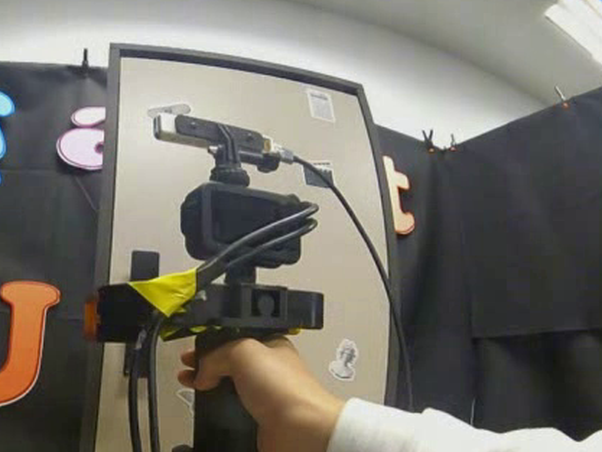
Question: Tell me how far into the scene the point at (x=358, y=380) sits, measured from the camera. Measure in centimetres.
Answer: The depth is 52.2 cm.

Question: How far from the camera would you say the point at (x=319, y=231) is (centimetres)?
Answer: Roughly 57.0 cm.

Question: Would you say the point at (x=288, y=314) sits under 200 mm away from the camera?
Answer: no

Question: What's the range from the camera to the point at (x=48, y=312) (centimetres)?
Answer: The depth is 77.3 cm.

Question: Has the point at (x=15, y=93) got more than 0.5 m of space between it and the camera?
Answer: yes

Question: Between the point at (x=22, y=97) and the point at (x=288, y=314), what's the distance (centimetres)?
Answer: The distance is about 103.3 cm.

